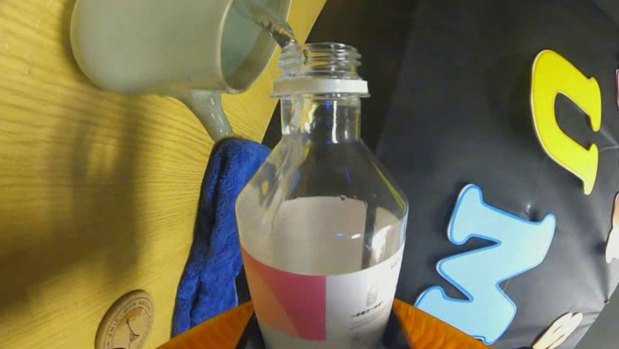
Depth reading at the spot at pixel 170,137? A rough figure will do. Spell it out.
twenty centimetres
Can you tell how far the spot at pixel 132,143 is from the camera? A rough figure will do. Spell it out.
fifteen centimetres
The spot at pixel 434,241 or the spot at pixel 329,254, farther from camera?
the spot at pixel 434,241
